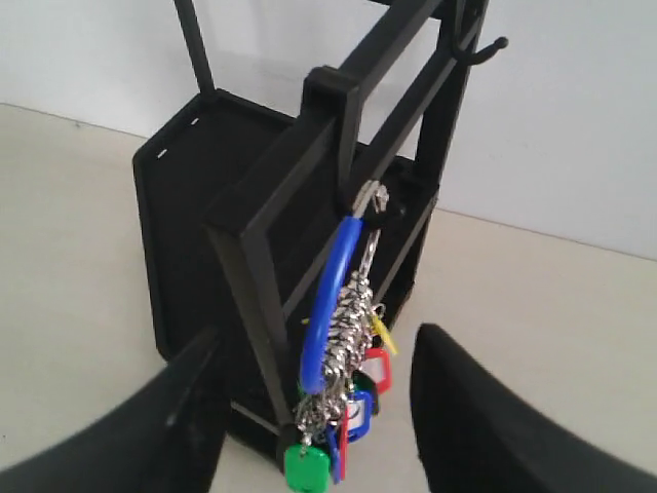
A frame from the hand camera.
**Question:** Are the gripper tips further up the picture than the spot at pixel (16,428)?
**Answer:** yes

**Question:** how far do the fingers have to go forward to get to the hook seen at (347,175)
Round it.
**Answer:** 7 cm

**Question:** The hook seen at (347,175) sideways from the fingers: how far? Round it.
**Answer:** right 1 cm

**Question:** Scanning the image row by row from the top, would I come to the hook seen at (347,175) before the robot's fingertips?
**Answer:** yes

